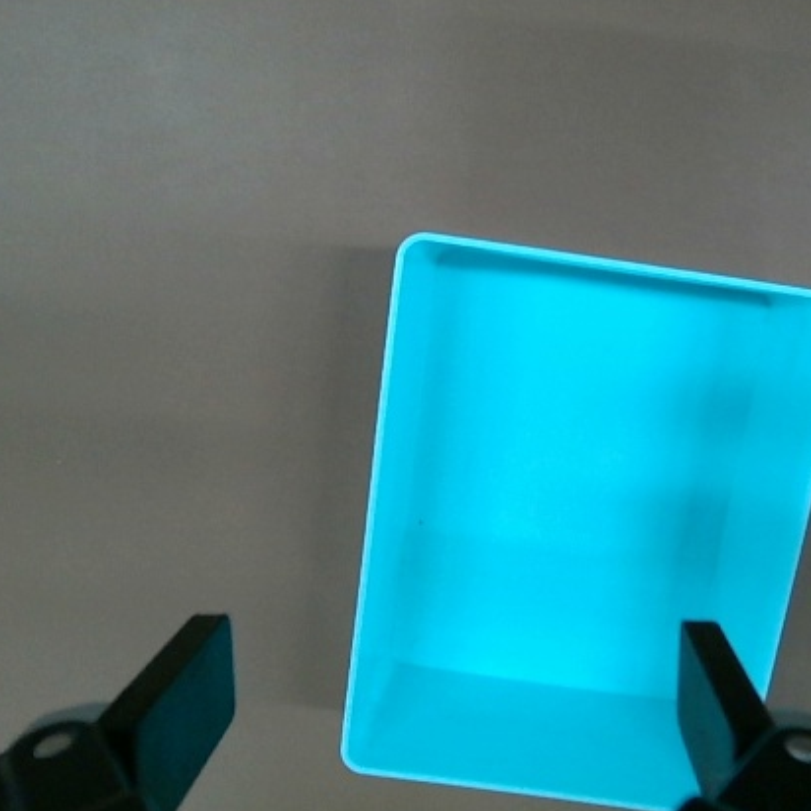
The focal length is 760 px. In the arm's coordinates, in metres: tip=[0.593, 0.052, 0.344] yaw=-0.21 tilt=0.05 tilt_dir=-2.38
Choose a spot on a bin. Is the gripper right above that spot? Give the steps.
Bin: pixel (587, 477)
Where the gripper would land: (505, 371)
Offset right in the picture ≈ 0.053 m
Offset up in the picture ≈ -0.072 m
Picture right, in the arm's axes = (cos(yaw), sin(yaw)) = (cos(-0.21), sin(-0.21)) = (0.978, -0.208)
Picture up, in the arm's axes = (-sin(yaw), cos(yaw)) = (0.208, 0.978)
Move = offset right × picture right + offset up × picture up = 0.053 × (0.978, -0.208) + (-0.072) × (0.208, 0.978) = (0.037, -0.081) m
Goal = tip + move = (0.593, 0.052) + (0.037, -0.081) = (0.630, -0.029) m
Distance to move = √(0.037² + (-0.081)²) = 0.089 m
Lined up (within 0.02 m)? 0.089 ≥ 0.02, so no
